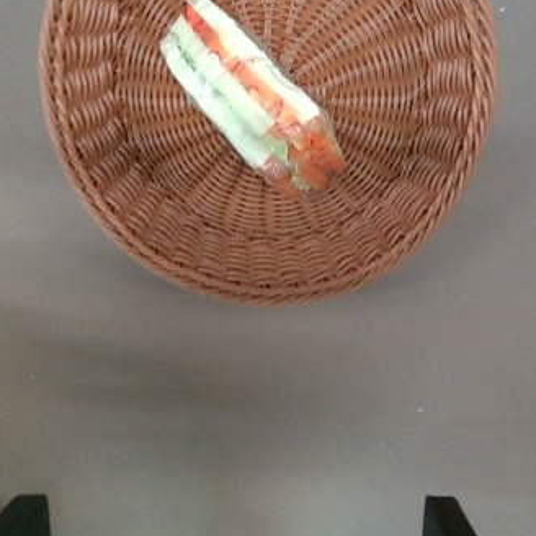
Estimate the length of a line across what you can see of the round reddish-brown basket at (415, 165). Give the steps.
Physical span ≈ 29.4 cm
Edge pixels: (43, 103), (494, 103)
Span in pixels = 494 - 43 = 451 px
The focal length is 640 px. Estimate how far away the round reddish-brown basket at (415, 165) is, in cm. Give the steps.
Distance from the camera = focal length * physical span / span in pixels = 640 * 29.4 / 451 = 41.7 cm
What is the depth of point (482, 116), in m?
0.415
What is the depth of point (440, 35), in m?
0.417
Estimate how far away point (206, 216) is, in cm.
48.9
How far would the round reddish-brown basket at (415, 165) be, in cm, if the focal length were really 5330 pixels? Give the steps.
Distance from the camera = focal length * physical span / span in pixels = 5330 * 29.4 / 451 = 347.5 cm
